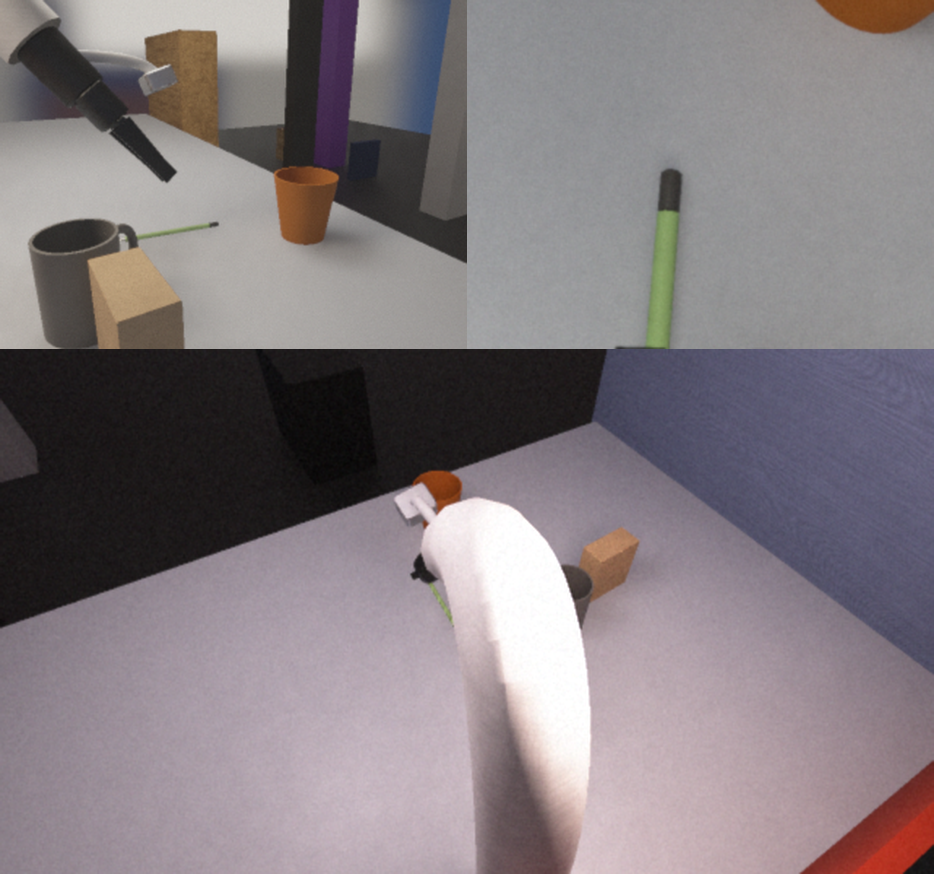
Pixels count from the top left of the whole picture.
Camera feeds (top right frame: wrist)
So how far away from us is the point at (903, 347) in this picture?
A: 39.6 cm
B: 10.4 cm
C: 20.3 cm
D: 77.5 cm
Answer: C
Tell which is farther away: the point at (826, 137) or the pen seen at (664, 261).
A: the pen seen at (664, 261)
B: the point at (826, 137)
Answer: B
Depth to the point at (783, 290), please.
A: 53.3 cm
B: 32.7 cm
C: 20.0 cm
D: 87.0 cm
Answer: C
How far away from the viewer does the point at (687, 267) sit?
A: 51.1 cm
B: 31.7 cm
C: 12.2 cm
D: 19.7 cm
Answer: D
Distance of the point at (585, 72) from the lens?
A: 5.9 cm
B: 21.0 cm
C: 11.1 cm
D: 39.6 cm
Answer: B
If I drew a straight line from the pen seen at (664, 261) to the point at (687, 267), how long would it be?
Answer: 1.1 cm.
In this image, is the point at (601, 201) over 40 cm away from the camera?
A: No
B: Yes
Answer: A
